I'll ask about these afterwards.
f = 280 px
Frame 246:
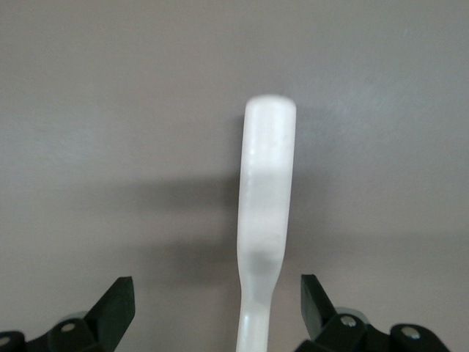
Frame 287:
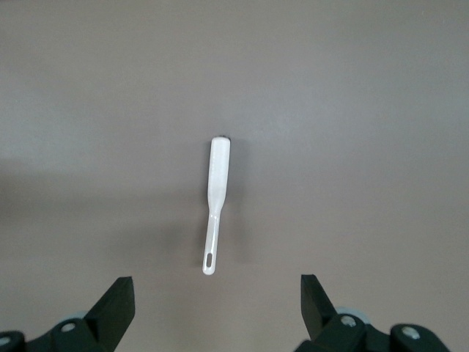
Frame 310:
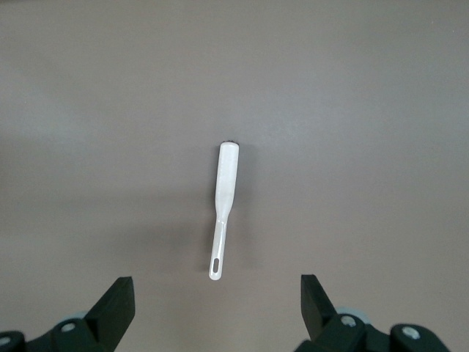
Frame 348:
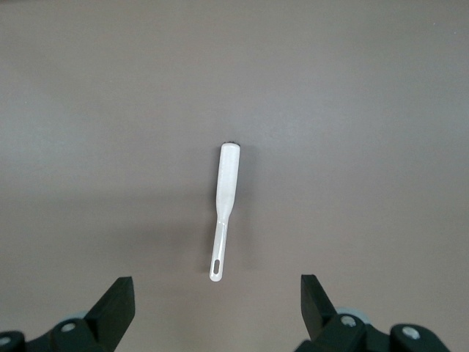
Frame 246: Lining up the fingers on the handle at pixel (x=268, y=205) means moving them 0.03 m to the right and 0.04 m up.
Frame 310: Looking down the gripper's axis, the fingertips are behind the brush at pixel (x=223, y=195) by 0.41 m.
